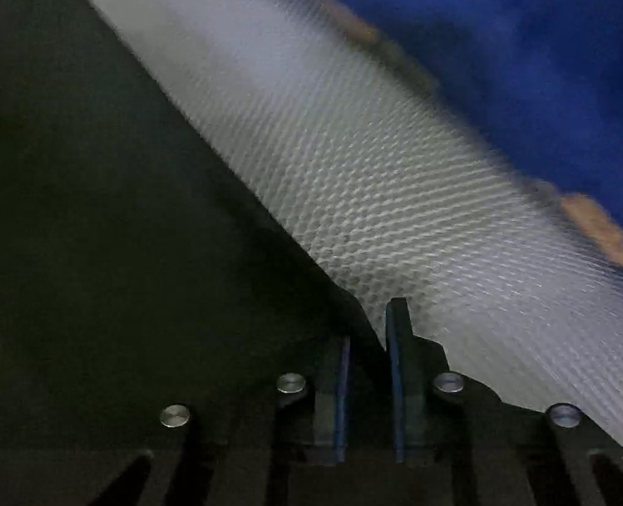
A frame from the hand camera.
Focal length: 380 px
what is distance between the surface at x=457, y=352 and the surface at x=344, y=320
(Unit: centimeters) 5.7 cm
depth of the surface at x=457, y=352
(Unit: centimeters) Looks like 15.9 cm.
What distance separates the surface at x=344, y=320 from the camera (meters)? Somewhere near 0.147 m.
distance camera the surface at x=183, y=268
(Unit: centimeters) About 16.6 cm.
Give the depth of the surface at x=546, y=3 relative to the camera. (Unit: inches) I'd say 4.0 in.
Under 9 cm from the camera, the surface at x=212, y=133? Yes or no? no
